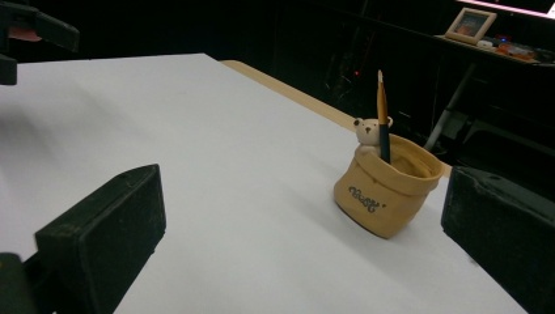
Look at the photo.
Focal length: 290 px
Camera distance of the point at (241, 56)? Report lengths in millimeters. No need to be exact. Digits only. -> 1590
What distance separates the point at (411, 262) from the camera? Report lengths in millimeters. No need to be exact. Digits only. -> 258
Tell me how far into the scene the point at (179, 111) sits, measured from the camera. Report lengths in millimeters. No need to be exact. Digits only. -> 418
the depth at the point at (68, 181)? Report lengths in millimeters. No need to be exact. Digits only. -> 267
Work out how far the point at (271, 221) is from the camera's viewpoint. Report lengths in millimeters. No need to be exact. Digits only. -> 271
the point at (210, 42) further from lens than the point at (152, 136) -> yes
